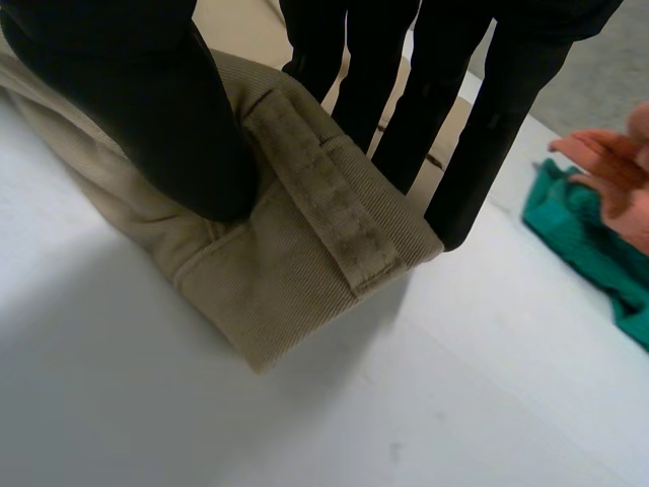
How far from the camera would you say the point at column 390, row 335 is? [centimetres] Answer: about 15.2 centimetres
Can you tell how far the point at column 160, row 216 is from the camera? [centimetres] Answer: about 12.3 centimetres
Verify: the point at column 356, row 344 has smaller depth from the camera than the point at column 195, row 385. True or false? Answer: false
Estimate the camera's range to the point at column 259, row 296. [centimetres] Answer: about 11.1 centimetres
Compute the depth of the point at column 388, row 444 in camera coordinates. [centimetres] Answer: about 12.1 centimetres
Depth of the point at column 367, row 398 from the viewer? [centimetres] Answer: about 12.8 centimetres
